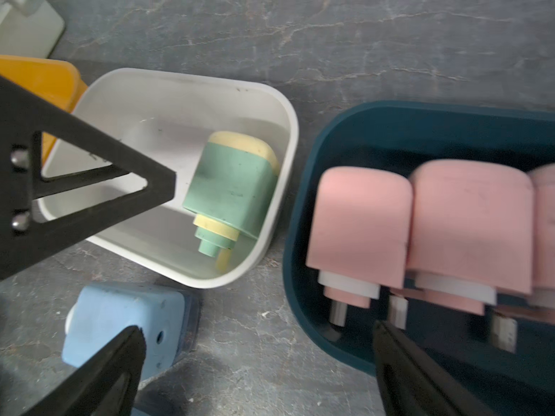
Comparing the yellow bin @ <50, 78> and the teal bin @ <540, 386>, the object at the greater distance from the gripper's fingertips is the yellow bin.
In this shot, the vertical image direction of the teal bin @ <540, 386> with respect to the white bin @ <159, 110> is down.
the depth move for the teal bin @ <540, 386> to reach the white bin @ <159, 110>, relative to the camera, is farther
